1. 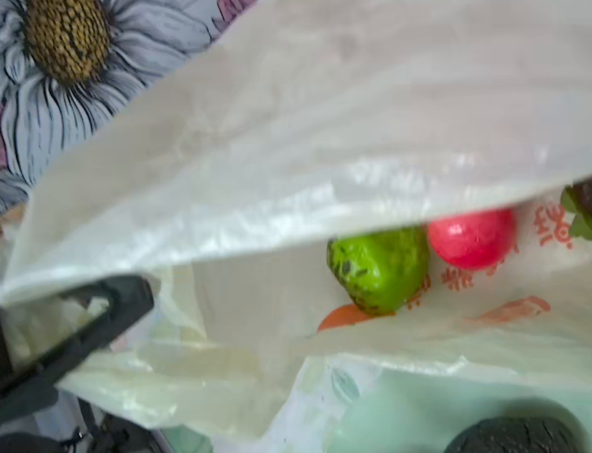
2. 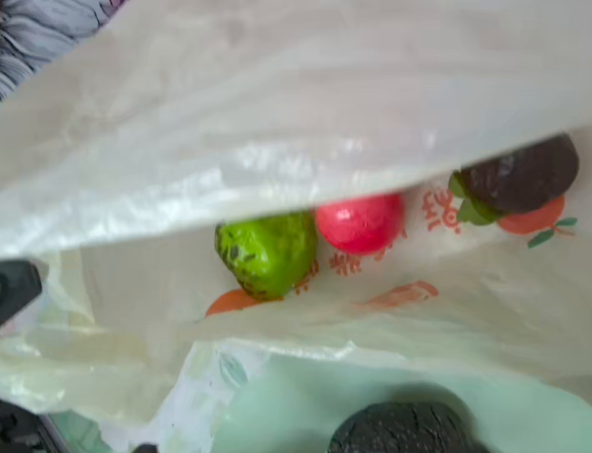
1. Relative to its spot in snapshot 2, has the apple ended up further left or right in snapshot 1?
Right
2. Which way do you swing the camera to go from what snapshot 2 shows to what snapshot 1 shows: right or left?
Left
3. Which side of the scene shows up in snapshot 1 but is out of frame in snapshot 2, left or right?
Left
